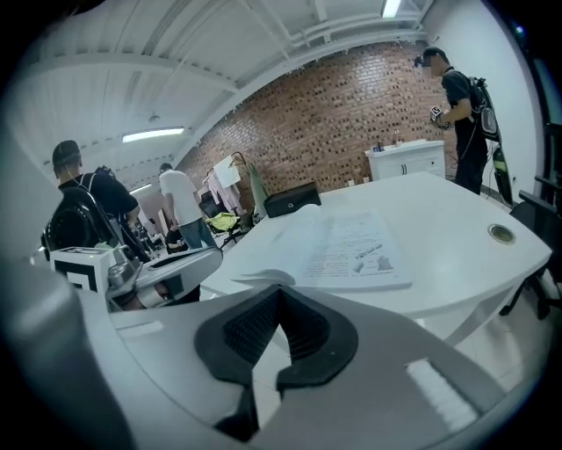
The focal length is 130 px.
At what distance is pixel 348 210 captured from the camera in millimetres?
390

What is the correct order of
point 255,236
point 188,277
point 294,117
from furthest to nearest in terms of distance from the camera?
point 294,117, point 255,236, point 188,277

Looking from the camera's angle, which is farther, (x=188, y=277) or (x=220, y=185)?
(x=220, y=185)

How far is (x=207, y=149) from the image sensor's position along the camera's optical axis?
104.92 inches

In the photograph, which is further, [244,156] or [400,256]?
[244,156]

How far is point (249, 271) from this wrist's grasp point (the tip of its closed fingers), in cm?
19.6

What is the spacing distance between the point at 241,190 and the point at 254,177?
2.796 feet

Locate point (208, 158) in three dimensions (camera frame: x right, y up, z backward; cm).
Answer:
(-172.6, 145.6, -277.4)

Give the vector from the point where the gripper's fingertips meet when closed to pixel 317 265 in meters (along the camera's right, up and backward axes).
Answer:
(0.076, -0.034, -0.129)

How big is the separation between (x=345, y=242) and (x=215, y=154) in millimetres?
3259

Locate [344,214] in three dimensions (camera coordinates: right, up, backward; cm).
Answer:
(19.0, 1.4, -37.1)

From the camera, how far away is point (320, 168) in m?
2.034

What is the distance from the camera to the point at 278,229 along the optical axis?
45.3 cm

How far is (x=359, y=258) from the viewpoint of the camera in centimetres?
20.8

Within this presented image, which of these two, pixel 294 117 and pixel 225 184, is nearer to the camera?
pixel 294 117

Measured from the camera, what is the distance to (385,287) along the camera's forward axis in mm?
144

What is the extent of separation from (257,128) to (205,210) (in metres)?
1.824

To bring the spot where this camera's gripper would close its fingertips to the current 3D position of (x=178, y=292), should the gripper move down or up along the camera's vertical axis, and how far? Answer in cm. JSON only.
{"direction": "down", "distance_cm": 2.2}

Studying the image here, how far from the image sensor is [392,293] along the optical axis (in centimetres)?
13.4

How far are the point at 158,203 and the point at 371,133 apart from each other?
7496mm

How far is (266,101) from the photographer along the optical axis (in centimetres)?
178.6

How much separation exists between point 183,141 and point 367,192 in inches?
170.06

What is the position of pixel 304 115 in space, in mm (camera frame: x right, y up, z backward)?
(363, 1608, -1722)

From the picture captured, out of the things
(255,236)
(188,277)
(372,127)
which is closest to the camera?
(188,277)

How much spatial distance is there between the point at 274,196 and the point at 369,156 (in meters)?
1.734

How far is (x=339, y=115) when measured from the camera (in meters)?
1.546

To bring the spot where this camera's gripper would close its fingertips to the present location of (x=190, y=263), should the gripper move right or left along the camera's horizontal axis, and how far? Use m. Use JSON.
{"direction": "left", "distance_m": 0.089}
